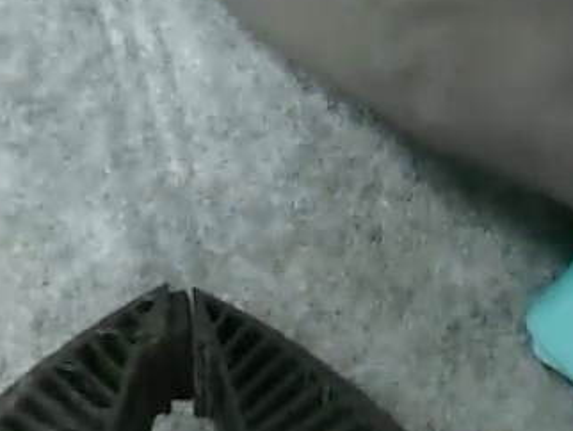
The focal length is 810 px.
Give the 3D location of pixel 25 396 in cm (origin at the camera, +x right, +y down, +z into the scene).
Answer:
(-3.4, 2.3, 10.3)

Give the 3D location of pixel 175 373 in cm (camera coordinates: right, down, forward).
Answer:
(-1.7, 2.4, 12.3)

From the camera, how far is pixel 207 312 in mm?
126

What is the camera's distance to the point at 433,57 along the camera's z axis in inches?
5.57

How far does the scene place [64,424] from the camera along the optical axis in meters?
0.099

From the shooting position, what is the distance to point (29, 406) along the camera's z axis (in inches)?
4.04

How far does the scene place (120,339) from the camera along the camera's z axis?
0.119m

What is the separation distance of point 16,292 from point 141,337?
0.032 meters

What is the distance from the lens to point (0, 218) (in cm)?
13.7

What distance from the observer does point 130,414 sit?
108mm

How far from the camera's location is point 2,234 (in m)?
0.137

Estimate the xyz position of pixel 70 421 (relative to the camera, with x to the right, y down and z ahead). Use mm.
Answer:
(-27, 26, 100)

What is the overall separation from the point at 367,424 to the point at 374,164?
0.199ft

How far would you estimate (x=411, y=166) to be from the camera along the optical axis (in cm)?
15.3
